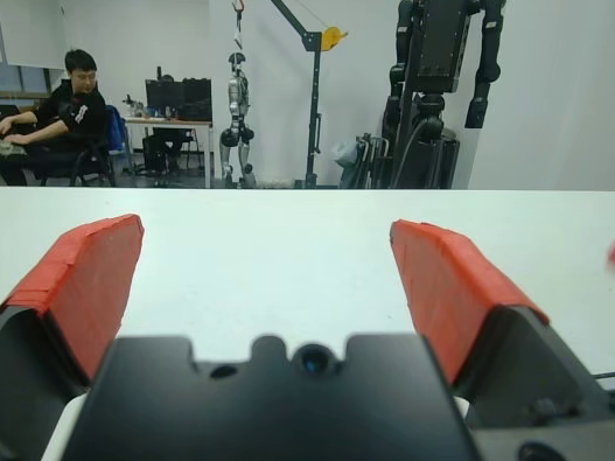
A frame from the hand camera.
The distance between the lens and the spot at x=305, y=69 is 2.86 meters.
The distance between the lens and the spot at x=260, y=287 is 0.31 meters.
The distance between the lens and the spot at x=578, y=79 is 2.00 meters.
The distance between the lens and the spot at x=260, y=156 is 3.09 meters.
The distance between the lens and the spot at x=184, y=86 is 3.18 meters.
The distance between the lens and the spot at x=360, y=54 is 2.88 meters.
